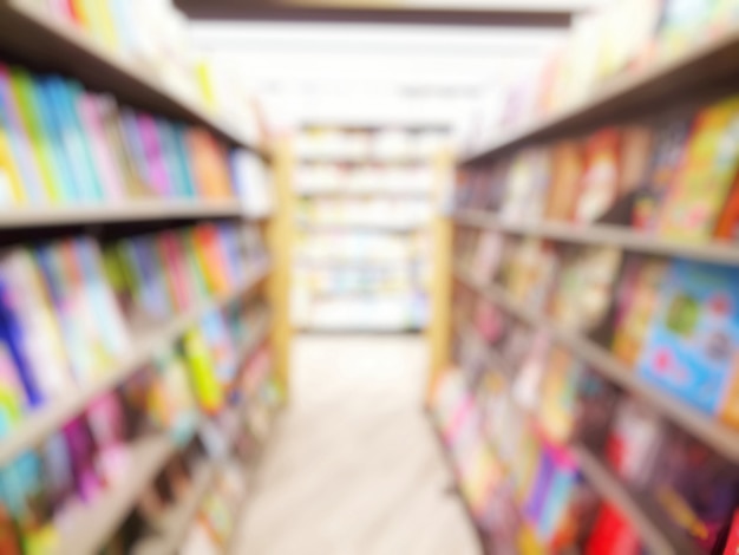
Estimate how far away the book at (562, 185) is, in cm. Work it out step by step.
Endpoints: (570, 139), (560, 220)
True span ≈ 27.7 cm
Span in pixels = √((570 - 560)² + (220 - 139)²) = 82 px
Focal length ≈ 500 px
Depth = focal length · true span / span in pixels = 500 · 27.7 / 82 = 168.9 cm
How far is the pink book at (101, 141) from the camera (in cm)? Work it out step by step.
Endpoints: (84, 92), (119, 199)
True span ≈ 25.9 cm
Span in pixels = √((119 - 84)² + (199 - 92)²) = 113 px
Depth = focal length · true span / span in pixels = 500 · 25.9 / 113 = 114.6 cm
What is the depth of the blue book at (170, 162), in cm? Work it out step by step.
Endpoints: (162, 119), (181, 197)
True span ≈ 25.3 cm
Span in pixels = √((181 - 162)² + (197 - 119)²) = 80 px
Depth = focal length · true span / span in pixels = 500 · 25.3 / 80 = 158.1 cm
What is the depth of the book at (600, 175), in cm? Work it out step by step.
Endpoints: (607, 128), (591, 223)
True span ≈ 28.4 cm
Span in pixels = √((607 - 591)² + (223 - 128)²) = 96 px
Depth = focal length · true span / span in pixels = 500 · 28.4 / 96 = 147.9 cm
